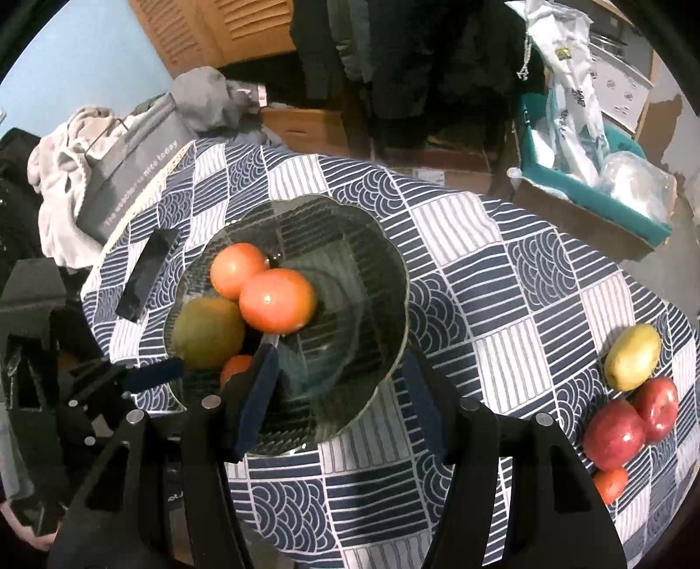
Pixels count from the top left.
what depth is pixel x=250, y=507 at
I'd say 164 millimeters.
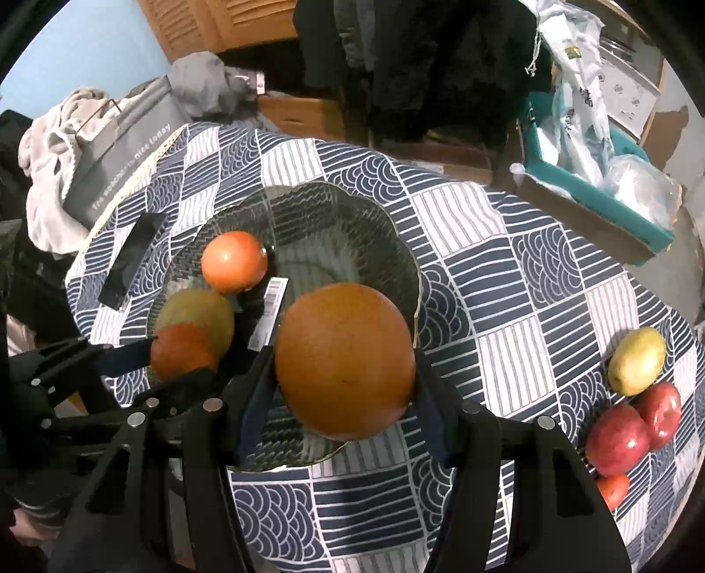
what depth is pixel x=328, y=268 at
I'd say 249 millimeters.
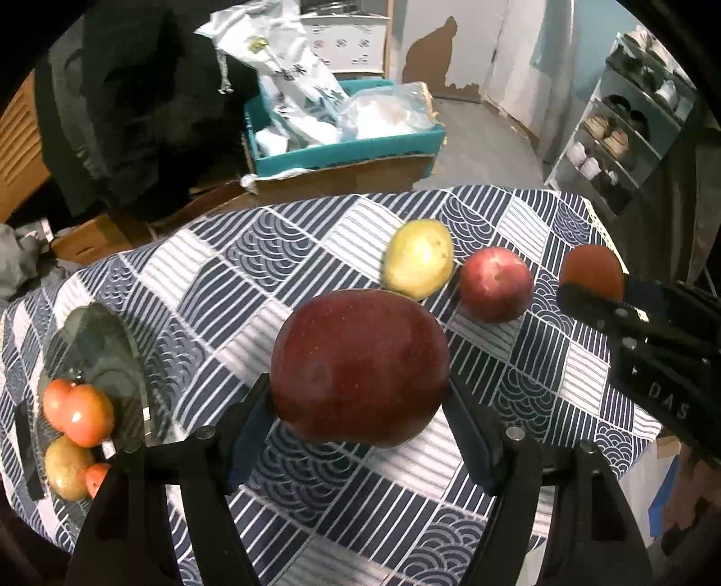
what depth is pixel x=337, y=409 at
I'd say 85 millimeters.
